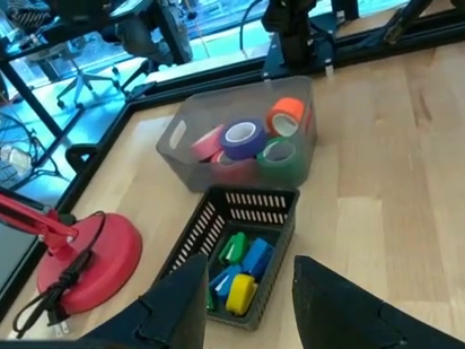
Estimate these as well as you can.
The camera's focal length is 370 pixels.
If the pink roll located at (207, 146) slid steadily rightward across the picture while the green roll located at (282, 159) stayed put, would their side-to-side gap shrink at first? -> yes
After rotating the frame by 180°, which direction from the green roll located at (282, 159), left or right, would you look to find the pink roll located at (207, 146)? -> right
